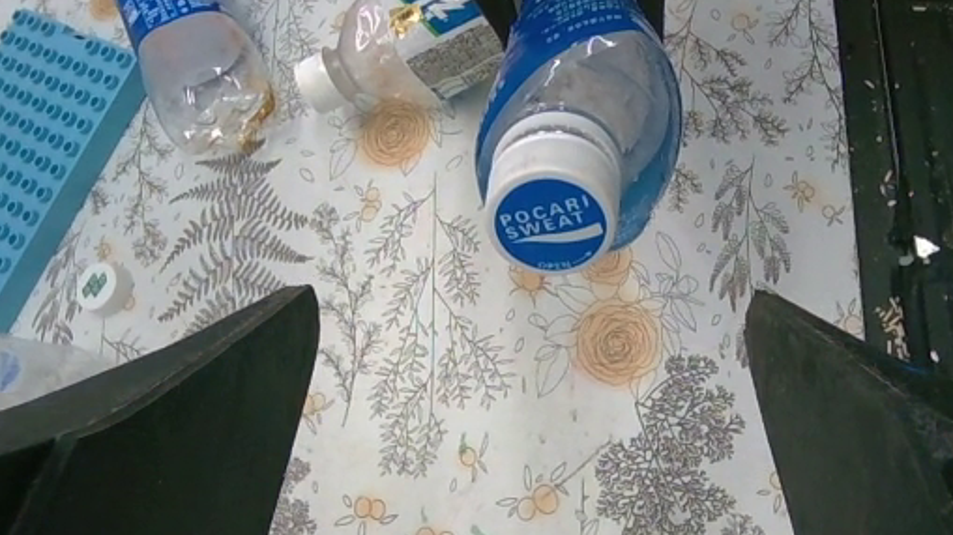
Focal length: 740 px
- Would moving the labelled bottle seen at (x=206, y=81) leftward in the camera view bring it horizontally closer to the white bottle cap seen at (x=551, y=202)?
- No.
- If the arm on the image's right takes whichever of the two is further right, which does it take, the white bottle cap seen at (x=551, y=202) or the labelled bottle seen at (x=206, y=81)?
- The white bottle cap.
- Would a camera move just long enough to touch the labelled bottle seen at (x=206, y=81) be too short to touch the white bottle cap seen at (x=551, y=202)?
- No.
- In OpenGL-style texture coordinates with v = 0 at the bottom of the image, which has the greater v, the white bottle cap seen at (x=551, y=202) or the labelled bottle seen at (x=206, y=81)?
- The labelled bottle.
